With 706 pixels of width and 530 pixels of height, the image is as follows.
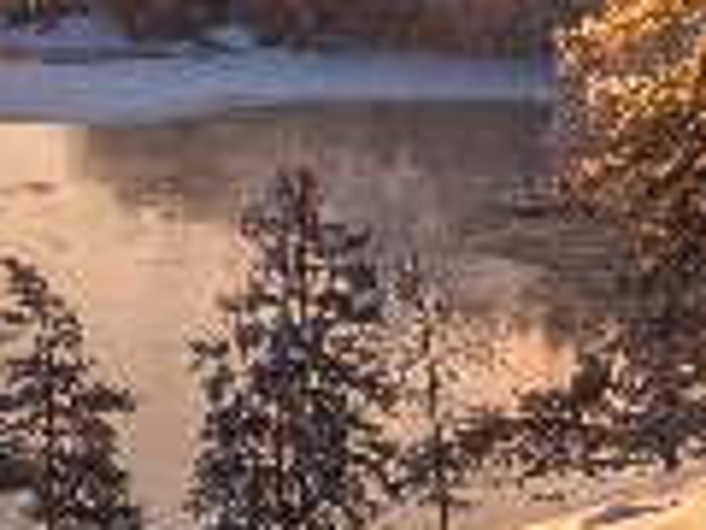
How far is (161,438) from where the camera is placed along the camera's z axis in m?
42.4

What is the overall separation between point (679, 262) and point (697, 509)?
672 cm

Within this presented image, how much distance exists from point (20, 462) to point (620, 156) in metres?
14.8

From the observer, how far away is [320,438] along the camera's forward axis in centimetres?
3351

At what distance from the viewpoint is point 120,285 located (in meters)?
58.0

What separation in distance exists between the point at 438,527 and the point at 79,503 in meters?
7.60

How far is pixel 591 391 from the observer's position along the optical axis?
1497 inches

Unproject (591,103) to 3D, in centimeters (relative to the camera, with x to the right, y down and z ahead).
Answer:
(148, -101, 1749)

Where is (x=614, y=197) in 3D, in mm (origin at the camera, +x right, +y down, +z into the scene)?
(1700, -443, 18356)

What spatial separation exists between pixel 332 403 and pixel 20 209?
1680 inches

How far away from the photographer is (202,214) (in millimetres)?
72301

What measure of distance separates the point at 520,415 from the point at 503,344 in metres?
9.65

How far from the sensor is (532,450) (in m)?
38.8

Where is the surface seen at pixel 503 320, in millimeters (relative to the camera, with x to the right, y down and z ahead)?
(2761, 1040, 52008)

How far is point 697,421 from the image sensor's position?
36.3 m

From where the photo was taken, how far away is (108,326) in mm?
52024

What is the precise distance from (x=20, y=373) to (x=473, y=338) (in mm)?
19389

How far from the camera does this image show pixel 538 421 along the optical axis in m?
37.9
